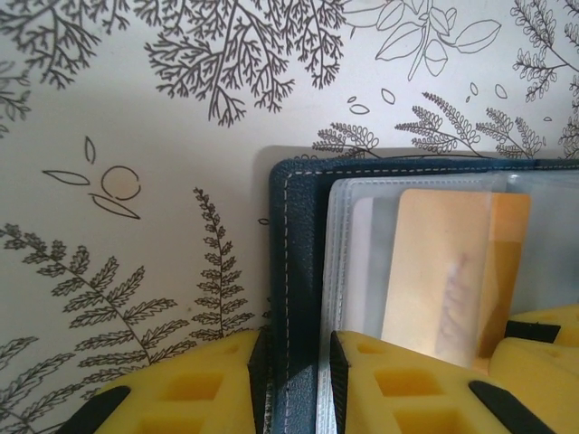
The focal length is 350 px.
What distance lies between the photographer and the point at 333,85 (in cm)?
9.0

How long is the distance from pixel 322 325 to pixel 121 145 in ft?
0.21

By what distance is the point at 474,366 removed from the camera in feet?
0.40

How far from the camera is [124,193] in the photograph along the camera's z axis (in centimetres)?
7.4

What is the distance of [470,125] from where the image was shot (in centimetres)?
11.4

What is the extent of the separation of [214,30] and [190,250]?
4.9 centimetres

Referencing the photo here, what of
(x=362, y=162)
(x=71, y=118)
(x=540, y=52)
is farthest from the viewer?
(x=540, y=52)

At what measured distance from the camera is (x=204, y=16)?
0.244 feet

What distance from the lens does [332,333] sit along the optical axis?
9.0 centimetres

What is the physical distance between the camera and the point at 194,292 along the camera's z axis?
0.277 feet

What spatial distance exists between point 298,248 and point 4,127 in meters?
0.06

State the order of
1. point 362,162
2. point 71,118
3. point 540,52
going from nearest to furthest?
point 71,118, point 362,162, point 540,52

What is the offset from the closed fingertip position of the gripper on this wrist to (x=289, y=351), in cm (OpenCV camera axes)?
(-0.3, 0.1, -0.1)

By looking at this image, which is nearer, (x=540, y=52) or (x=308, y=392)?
(x=308, y=392)

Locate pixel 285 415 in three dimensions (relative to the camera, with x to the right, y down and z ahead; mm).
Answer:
(-2, 54, 96)

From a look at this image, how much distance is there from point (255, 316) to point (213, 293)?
14 millimetres

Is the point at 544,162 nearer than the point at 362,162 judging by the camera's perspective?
No

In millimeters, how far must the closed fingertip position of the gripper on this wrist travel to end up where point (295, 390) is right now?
13

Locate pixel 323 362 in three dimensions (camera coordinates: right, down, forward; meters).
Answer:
(0.008, 0.040, 0.097)

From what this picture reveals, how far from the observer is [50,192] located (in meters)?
0.07

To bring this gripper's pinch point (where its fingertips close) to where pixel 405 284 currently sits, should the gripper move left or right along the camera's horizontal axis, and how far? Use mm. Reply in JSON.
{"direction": "right", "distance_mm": 31}

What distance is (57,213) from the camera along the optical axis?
2.73 inches

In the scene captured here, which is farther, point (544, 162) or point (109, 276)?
point (544, 162)

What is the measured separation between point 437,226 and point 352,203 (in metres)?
0.03

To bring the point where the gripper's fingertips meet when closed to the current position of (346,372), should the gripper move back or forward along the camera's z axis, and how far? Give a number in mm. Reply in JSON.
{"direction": "back", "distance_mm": 20}

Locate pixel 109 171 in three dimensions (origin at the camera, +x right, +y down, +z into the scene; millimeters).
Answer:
(-38, -10, 72)

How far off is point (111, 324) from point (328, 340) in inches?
2.12
